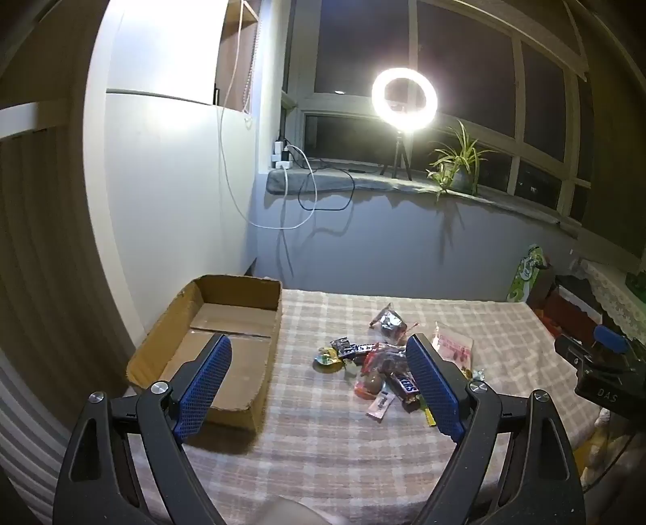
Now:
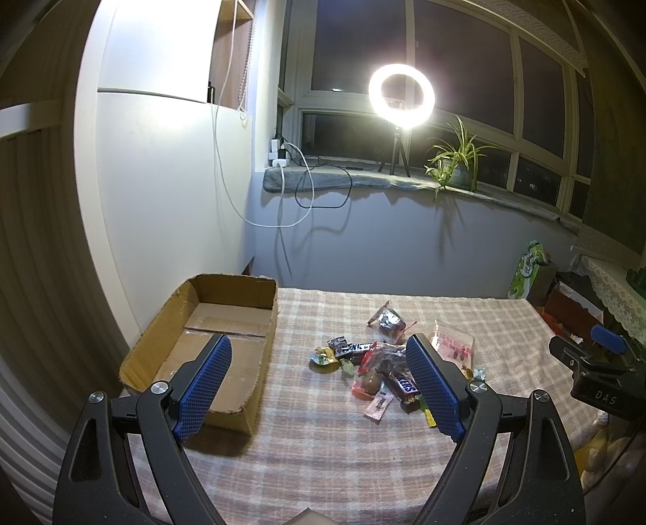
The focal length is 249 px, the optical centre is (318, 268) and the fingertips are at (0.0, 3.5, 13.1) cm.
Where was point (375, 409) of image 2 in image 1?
[377, 408]
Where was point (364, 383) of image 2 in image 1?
[367, 383]
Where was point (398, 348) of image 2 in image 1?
[400, 349]
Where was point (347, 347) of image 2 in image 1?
[350, 348]
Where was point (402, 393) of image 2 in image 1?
[403, 393]
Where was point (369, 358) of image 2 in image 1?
[371, 359]
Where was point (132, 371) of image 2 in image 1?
[138, 370]
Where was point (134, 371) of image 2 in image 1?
[140, 369]
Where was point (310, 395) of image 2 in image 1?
[314, 394]
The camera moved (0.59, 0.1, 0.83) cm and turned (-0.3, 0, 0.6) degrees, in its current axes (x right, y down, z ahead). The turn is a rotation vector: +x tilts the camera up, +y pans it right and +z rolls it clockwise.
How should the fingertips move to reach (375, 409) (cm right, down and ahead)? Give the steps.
Same point in image 1: (377, 408)
Lens distortion: too large to triangulate
Estimated depth ≈ 26.5 cm
Right of the camera ≈ 7.0 cm
Down from the camera ≈ 17.3 cm
Offset = (right, down, depth) - fingertips = (7.0, 17.3, 26.5) - (0.0, 3.5, 13.1) = (7.0, 13.8, 13.4) cm
If I closed now, would that point be between the fingertips? no
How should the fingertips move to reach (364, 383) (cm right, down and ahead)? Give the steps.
Same point in image 1: (367, 383)
Lens distortion: small
With the camera's turn undone = (367, 383) rotated by (0.3, 0, -0.6) degrees = (368, 381)
Shift in x = 368 - 364 = 4 px, too small to triangulate
Estimated depth ≈ 29.6 cm
Right of the camera ≈ 6.1 cm
Down from the camera ≈ 15.0 cm
Offset = (right, down, depth) - fingertips = (6.1, 15.0, 29.6) - (0.0, 3.5, 13.1) = (6.1, 11.5, 16.5) cm
If I closed now, would that point be between the fingertips? no
